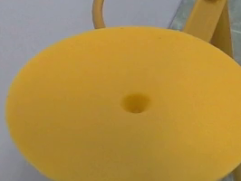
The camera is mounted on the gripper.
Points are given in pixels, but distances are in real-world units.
The vector from point column 231, row 159 to point column 218, row 13 has a length of seven centimetres.
Of point column 118, row 172 and point column 240, row 34, the one sitting further away is point column 240, row 34.
Judging by eye, point column 109, row 6 is forty-six centimetres from the camera.
Along the camera's viewing axis, point column 212, row 162 is nine centimetres out.
